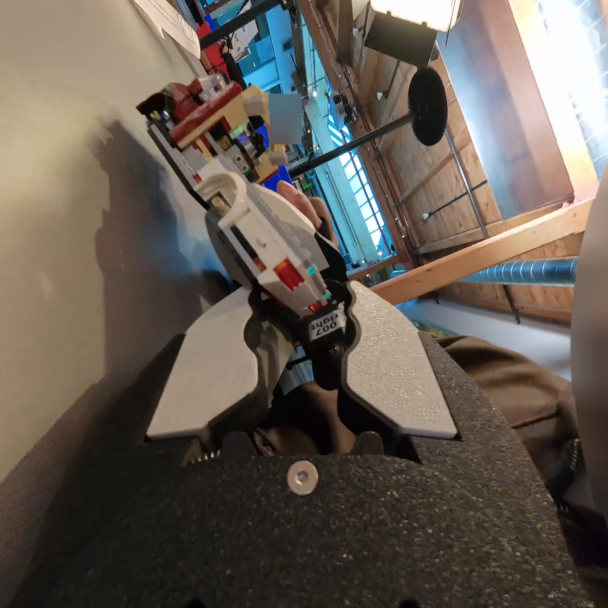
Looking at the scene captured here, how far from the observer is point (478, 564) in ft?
0.130

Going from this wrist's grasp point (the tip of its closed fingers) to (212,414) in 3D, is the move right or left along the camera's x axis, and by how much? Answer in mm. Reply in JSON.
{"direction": "left", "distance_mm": 22}

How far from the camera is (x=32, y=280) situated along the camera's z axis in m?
0.082

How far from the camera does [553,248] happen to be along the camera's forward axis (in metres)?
2.731

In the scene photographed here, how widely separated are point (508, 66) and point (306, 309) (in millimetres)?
2932

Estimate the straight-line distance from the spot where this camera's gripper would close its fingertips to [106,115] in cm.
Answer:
16.5

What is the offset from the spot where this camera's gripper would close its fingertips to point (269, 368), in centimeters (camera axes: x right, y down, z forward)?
(-3.4, 7.5, 11.3)

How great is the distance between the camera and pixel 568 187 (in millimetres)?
1916

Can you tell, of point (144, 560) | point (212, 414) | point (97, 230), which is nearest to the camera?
point (144, 560)

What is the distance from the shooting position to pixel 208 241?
9.40 inches

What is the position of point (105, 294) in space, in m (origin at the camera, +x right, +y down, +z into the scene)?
(-0.083, -0.004, 0.107)

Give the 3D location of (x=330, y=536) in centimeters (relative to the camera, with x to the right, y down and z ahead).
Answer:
(0.4, 3.9, 4.2)

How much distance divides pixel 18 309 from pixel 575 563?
1.107 ft

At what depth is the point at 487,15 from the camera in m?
1.926

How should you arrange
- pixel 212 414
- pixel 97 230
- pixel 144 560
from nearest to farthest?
pixel 144 560 → pixel 212 414 → pixel 97 230

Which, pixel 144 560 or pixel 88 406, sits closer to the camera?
pixel 144 560

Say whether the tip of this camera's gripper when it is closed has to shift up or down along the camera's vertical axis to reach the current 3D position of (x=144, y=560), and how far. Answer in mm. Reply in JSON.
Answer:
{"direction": "down", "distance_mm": 50}

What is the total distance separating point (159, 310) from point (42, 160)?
7.6 cm

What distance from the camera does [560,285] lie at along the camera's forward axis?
2.057 metres

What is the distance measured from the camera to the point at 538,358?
2.526 metres

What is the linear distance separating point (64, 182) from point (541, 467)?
381 millimetres

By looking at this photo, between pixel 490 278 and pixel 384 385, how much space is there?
136.92 inches

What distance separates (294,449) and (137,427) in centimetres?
22.8

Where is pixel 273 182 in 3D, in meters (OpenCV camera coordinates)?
(-0.062, -0.243, 0.513)

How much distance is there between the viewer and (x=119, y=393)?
0.312 feet

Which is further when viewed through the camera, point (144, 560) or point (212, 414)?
point (212, 414)
